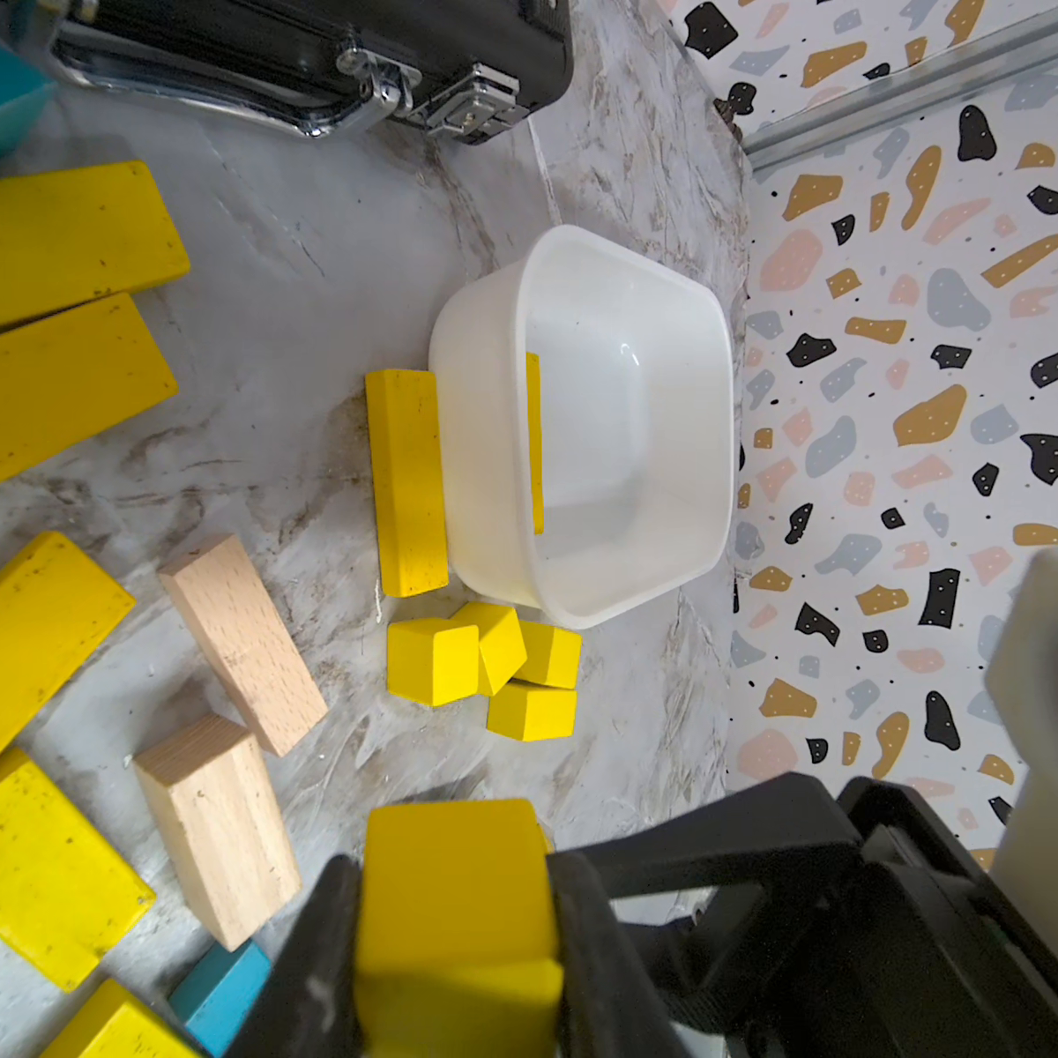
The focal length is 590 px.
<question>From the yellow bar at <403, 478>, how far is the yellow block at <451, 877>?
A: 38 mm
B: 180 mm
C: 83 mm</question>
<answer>B</answer>
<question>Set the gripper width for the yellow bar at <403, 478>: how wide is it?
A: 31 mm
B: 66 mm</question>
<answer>A</answer>
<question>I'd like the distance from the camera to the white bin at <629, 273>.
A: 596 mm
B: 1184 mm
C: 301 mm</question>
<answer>C</answer>
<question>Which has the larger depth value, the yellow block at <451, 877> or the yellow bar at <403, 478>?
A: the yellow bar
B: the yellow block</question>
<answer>A</answer>
